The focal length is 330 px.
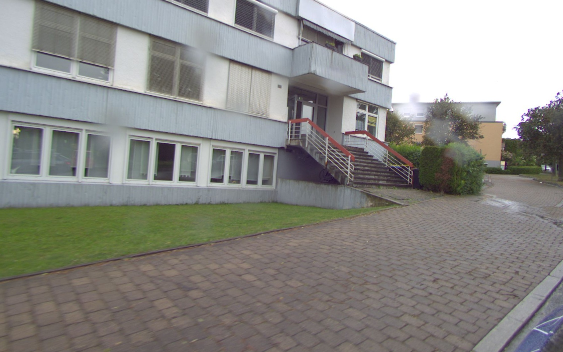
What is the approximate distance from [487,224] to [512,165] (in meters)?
46.4

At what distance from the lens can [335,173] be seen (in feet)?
42.3

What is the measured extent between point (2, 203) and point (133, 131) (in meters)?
4.04

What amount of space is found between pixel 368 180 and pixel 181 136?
24.3ft

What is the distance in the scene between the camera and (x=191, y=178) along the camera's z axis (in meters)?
14.0

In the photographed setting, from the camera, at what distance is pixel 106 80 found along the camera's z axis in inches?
420

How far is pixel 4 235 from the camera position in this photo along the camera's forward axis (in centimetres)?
575

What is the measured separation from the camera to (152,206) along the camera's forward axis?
1100cm

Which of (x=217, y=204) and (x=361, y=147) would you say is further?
(x=361, y=147)

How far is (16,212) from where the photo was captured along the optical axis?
27.1 ft

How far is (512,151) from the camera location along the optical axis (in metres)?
53.5

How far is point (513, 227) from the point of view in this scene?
7.63 m

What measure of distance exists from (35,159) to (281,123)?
9.21 m

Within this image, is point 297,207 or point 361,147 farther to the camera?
point 361,147

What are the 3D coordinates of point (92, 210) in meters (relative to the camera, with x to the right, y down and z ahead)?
(-5.06, 0.88, 8.85)

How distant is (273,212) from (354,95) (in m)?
10.8

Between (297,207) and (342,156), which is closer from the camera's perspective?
(297,207)

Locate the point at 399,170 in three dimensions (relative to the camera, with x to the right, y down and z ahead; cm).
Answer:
(557, -25, 1571)

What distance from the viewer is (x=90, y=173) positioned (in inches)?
419

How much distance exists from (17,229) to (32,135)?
476cm

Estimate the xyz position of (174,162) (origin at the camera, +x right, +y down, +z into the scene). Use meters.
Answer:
(-3.97, -0.47, 12.28)

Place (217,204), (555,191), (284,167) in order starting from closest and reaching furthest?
(217,204) < (284,167) < (555,191)

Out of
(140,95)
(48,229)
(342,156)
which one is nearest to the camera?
(48,229)
